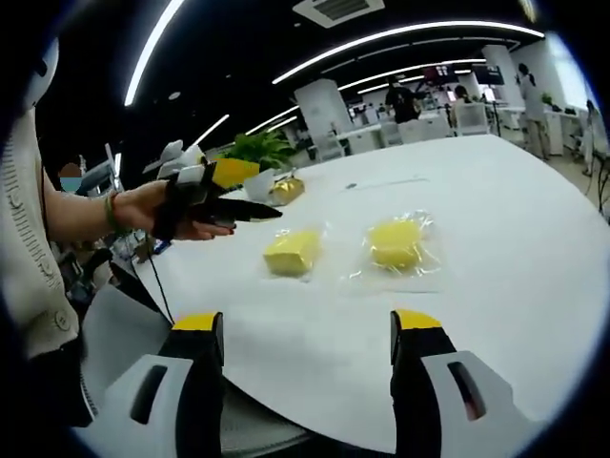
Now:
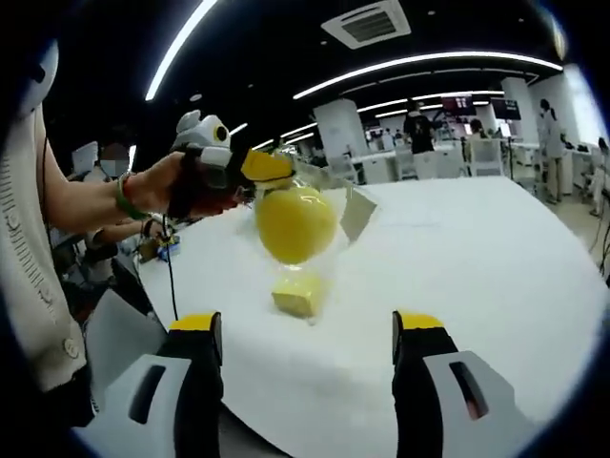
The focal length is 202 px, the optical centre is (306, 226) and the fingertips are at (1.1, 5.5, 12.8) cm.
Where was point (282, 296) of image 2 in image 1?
[273, 256]
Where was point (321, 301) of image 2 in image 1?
[313, 257]
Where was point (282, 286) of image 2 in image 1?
[272, 247]
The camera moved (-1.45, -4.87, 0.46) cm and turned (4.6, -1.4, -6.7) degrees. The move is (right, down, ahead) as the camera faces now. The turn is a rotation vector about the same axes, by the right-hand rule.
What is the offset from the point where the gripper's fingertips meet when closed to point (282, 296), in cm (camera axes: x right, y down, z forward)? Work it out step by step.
Match in image 1: (273, 256)
Lens distortion: too large to triangulate
Depth by eye: about 34.4 cm
Right of the camera: about -4.3 cm
Down from the camera: about 12.5 cm
From the fingertips = (right, down, depth) - fingertips = (-4.3, 12.5, 34.4) - (1.1, 5.5, 12.8) = (-5.4, 7.0, 21.6) cm
Between the fingers? no
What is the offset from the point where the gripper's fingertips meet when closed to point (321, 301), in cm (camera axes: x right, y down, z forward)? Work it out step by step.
Match in image 1: (313, 257)
Lens distortion: too large to triangulate
Depth by eye: about 34.1 cm
Right of the camera: about 2.7 cm
Down from the camera: about 13.4 cm
From the fingertips = (right, down, depth) - fingertips = (2.7, 13.4, 34.1) - (1.1, 5.5, 12.8) = (1.6, 7.9, 21.3) cm
Between the fingers? no
